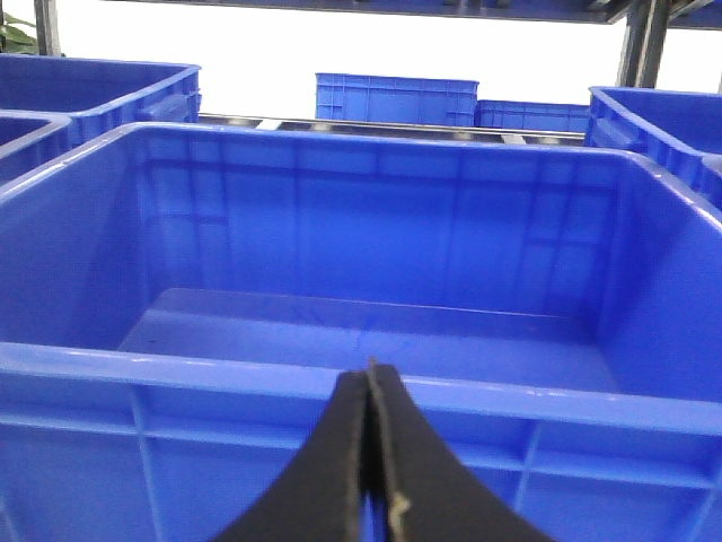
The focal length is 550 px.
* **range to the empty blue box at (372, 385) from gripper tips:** 16 millimeters
